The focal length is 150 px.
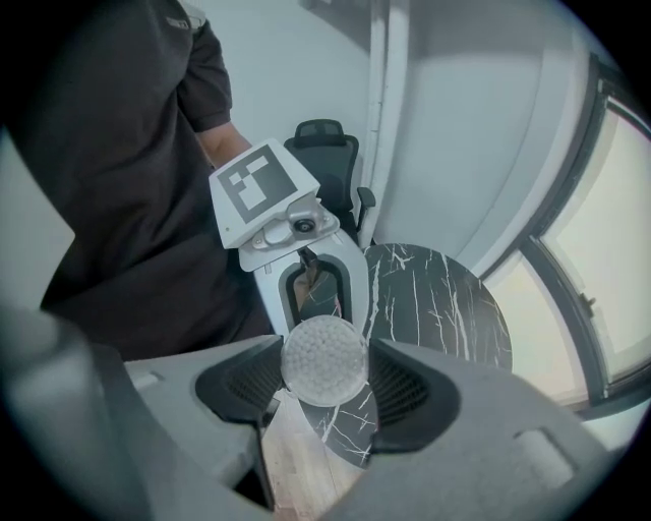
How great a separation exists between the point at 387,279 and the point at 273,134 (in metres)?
1.163

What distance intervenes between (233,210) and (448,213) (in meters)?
0.836

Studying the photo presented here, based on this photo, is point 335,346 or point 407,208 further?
point 407,208

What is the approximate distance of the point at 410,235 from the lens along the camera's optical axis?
3.006 feet

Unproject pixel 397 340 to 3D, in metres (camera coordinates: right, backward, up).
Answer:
(0.205, -0.401, -0.232)

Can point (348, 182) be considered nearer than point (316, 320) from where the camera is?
No

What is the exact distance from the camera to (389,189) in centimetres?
100.6

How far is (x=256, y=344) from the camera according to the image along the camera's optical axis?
0.240 feet

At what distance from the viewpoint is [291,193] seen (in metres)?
0.126

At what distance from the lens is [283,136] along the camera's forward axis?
881mm

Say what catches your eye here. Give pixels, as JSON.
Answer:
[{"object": "round clear lid", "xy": [323, 358]}]

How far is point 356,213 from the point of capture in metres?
1.236

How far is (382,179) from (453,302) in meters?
0.728

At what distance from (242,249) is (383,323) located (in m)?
0.439

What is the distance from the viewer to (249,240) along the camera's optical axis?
0.144m

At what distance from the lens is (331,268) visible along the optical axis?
153mm

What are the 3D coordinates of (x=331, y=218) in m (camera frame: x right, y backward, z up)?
(0.003, -0.148, 0.043)

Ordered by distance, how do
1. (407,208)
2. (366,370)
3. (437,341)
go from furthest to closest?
(407,208) > (437,341) > (366,370)
